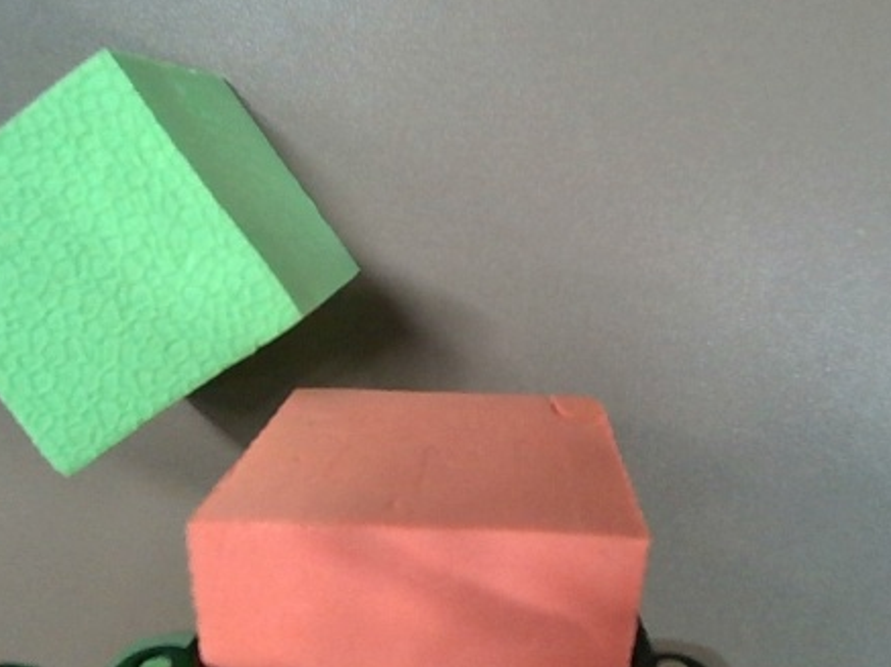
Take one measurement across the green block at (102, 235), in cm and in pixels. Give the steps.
Physical span ≈ 6.0 cm
Edge pixels: (13, 116), (210, 379)
Span in pixels = √((210 − 13)² + (379 − 116)²) = 329 px
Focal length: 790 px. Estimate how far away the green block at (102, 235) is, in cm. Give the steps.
Distance = focal length × physical span / span in pixels = 790 × 6.0 / 329 = 14.4 cm
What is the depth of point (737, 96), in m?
0.199
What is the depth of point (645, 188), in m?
0.203
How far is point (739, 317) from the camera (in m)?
0.209
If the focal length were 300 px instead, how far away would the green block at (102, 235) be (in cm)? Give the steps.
Distance = focal length × physical span / span in pixels = 300 × 6.0 / 329 = 5.5 cm
